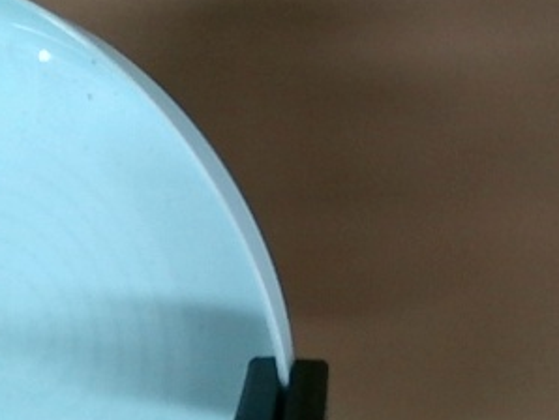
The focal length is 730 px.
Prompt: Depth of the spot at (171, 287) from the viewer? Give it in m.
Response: Somewhere near 0.189 metres.

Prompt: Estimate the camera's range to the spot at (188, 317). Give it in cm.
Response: The depth is 18.9 centimetres.

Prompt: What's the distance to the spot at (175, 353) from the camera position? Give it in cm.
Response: Close to 19.5 centimetres.

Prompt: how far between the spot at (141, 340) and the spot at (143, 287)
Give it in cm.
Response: Roughly 1.6 centimetres in a straight line.

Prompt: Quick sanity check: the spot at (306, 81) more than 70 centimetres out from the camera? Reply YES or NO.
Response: NO

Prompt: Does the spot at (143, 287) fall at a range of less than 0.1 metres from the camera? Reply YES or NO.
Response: NO

